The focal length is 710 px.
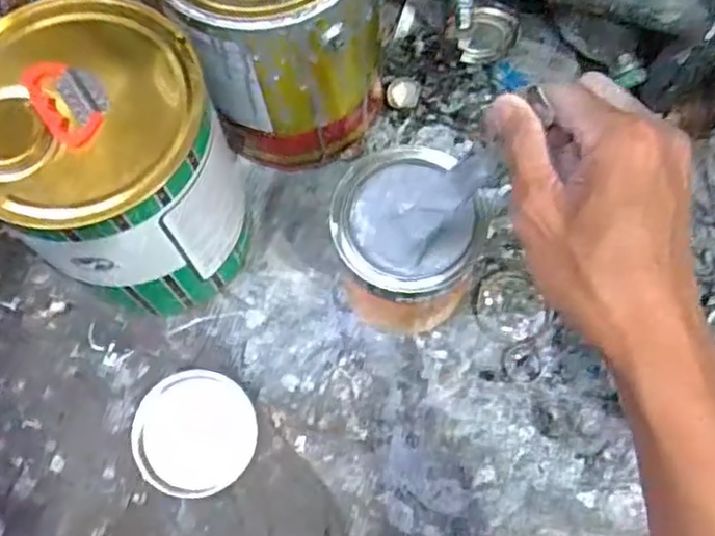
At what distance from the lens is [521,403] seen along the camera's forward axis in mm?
581

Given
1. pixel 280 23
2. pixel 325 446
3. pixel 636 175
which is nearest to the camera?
pixel 636 175

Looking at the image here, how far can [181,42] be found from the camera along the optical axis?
45.5cm

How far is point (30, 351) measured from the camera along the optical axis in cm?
58.2

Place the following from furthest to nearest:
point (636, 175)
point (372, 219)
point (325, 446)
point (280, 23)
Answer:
point (325, 446) > point (372, 219) > point (280, 23) > point (636, 175)

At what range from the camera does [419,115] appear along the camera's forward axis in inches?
26.15

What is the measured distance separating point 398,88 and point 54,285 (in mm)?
358

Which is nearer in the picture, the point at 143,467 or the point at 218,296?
the point at 143,467

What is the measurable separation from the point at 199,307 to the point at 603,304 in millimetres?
393

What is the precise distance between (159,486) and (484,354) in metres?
0.280

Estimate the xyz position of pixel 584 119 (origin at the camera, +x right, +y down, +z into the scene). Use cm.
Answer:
(9.8, -6.4, 30.6)

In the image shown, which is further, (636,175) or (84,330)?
(84,330)

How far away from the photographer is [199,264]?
20.84 inches

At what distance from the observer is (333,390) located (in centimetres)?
58.2

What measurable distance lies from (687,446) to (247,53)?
1.179 feet

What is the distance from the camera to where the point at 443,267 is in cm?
48.4

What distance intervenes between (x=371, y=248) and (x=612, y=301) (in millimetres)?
234

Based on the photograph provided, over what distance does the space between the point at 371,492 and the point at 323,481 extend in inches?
1.50

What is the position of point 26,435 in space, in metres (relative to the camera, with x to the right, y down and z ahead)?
(-0.261, 0.133, 0.559)

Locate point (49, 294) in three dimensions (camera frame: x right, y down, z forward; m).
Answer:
(-0.266, 0.023, 0.610)

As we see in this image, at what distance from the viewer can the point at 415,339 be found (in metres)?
0.595

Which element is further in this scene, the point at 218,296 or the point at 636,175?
the point at 218,296

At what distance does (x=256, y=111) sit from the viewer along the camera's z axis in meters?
0.543
